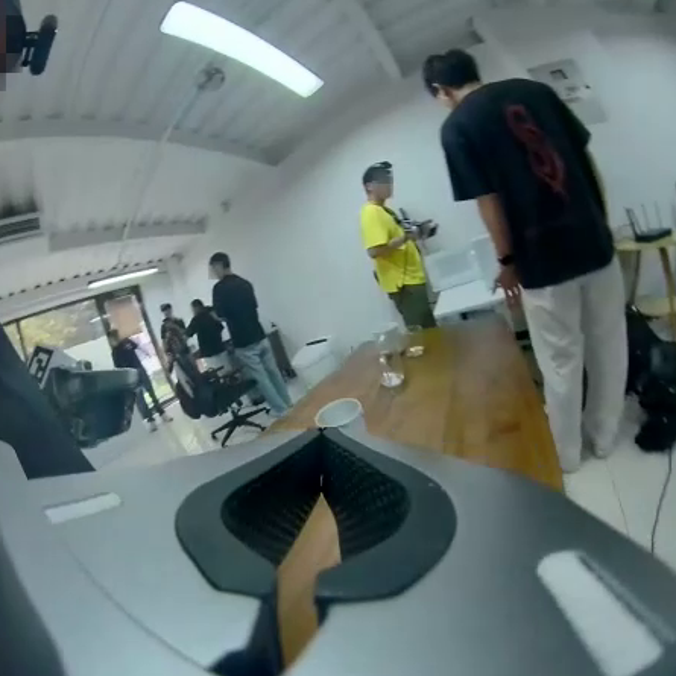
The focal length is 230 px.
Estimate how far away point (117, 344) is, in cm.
297.7
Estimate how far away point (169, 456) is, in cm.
198.4
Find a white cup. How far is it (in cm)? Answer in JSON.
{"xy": [336, 413], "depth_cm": 36.0}
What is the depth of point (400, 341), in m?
0.72
